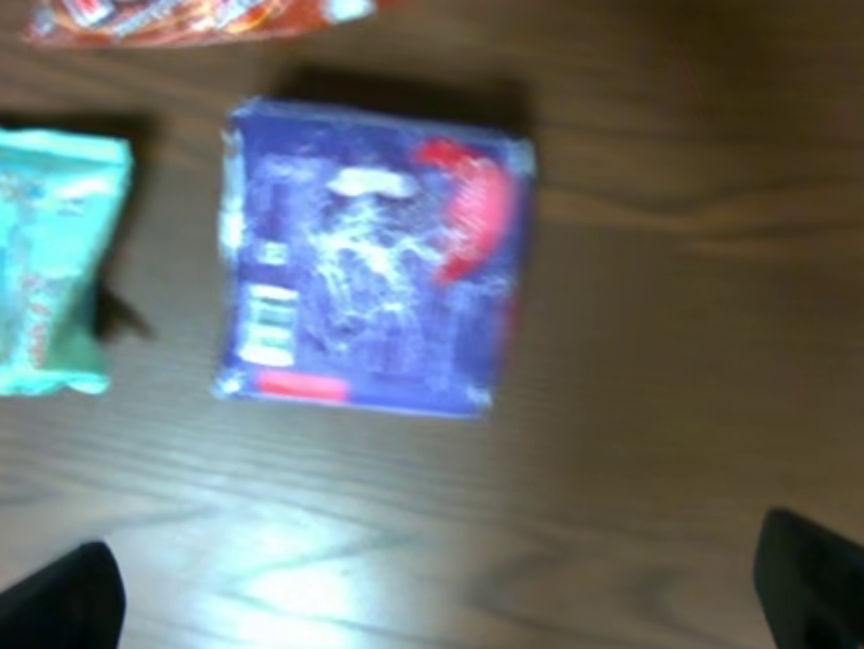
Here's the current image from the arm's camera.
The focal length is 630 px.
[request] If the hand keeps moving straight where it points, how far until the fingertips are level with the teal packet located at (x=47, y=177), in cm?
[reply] 20.5 centimetres
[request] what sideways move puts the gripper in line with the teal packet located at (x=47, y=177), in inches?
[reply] Left 6.4 inches
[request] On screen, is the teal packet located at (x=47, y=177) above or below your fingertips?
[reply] Above
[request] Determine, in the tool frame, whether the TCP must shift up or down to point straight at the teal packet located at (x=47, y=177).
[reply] Up
